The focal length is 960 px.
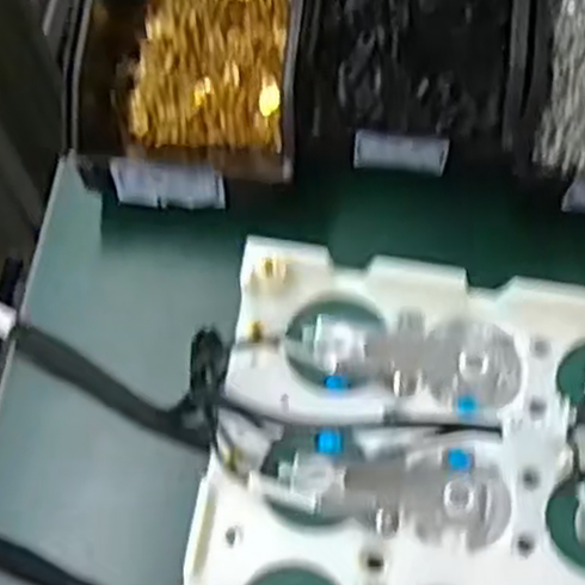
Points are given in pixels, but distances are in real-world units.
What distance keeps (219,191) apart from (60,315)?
0.322ft

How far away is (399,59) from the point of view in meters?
0.46

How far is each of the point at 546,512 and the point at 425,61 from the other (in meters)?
0.25

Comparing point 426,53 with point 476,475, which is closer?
point 476,475

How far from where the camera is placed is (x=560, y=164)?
17.72 inches

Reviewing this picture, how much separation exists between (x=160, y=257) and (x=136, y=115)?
71mm

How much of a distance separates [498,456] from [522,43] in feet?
0.73

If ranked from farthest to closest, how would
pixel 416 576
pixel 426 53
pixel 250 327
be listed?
pixel 426 53, pixel 250 327, pixel 416 576

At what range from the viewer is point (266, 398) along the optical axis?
0.949 ft

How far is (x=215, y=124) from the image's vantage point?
1.580ft

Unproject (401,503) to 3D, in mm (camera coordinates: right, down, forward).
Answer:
(32, 62, 275)

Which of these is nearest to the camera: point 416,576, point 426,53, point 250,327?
point 416,576

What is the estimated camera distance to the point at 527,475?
0.921 feet

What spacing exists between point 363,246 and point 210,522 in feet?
0.82

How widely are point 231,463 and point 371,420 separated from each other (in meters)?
0.04

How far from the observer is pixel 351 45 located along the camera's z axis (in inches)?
17.90

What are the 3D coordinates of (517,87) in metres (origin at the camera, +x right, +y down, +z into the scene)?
(0.100, -0.091, 0.430)

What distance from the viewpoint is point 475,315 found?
0.30 m

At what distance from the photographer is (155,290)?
1.618ft

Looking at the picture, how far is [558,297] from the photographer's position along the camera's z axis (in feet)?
0.95

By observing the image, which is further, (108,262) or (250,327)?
(108,262)

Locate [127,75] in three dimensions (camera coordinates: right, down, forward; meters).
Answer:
(-0.083, -0.109, 0.499)

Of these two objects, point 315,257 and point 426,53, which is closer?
point 315,257
